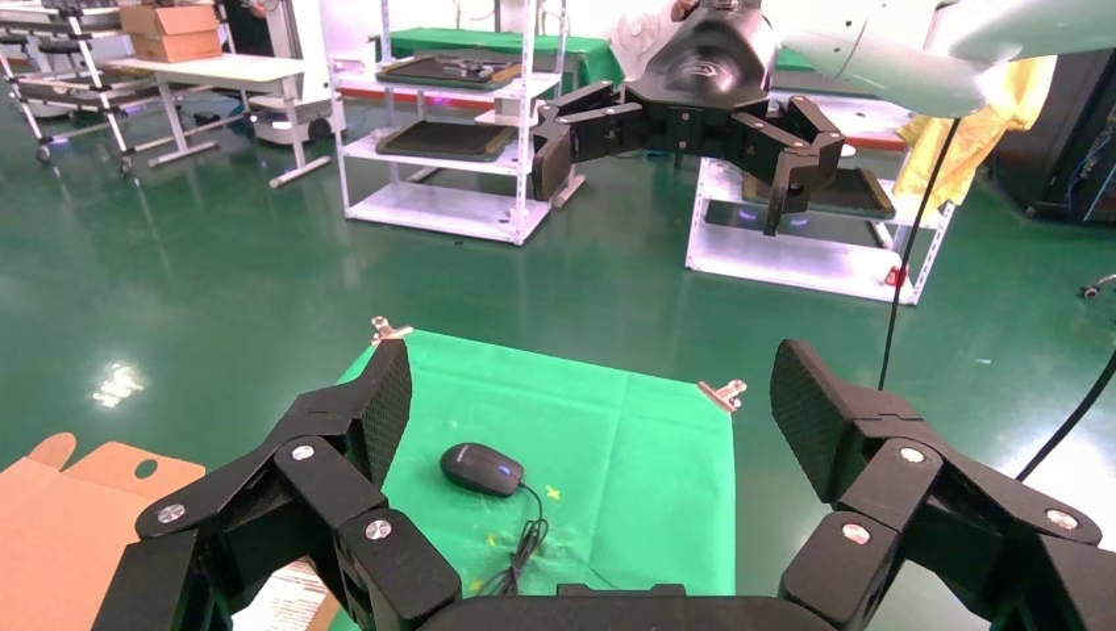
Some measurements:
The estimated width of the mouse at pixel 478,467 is 5.2 centimeters.
